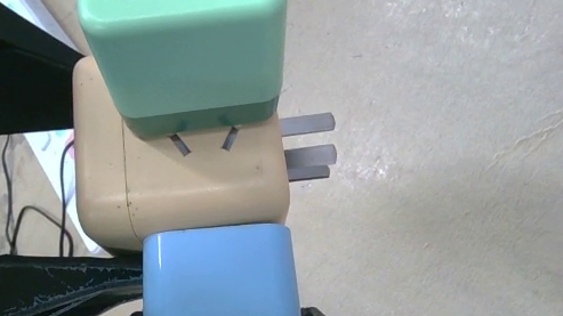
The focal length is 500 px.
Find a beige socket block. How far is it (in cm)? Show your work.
Position in the image: (152, 189)
Edge pixels: (76, 156), (282, 146)
Apparent size = sqrt((282 - 76)^2 + (156 - 146)^2) = 206 px
Physical size ≈ 5.5 cm
Depth = focal length * physical size / apparent size = 500 * 5.5 / 206 = 13.3 cm
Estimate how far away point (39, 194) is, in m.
0.454
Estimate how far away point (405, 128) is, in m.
0.256
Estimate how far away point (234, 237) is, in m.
0.131
